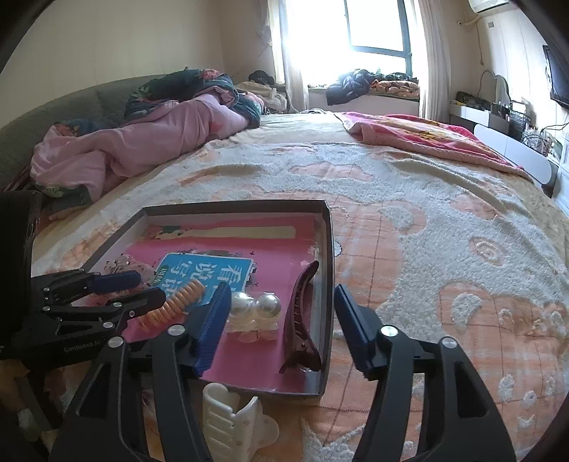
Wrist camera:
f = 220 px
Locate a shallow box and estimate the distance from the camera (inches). [328, 248], 8.0 inches
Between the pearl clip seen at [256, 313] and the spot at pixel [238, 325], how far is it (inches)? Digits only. 0.6
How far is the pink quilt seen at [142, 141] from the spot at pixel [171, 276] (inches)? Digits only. 24.8
